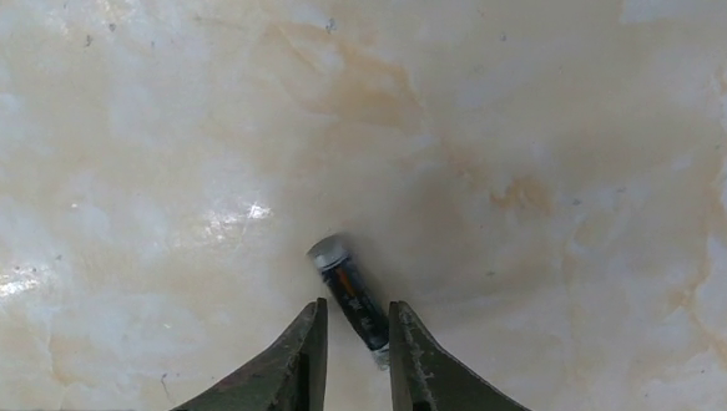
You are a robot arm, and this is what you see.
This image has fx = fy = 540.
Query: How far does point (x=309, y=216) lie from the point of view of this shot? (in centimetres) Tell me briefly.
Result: Approximately 14.3 cm.
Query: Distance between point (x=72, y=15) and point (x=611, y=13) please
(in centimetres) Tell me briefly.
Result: Close to 12.2 cm.
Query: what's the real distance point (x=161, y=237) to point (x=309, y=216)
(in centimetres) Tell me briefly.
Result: Just about 4.0 cm.
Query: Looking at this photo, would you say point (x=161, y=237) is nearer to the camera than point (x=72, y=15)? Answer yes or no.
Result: no
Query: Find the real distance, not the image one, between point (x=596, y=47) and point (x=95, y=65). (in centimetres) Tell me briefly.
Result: Looks like 11.7 cm.
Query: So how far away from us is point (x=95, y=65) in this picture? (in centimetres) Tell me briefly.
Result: Looks like 12.8 cm.
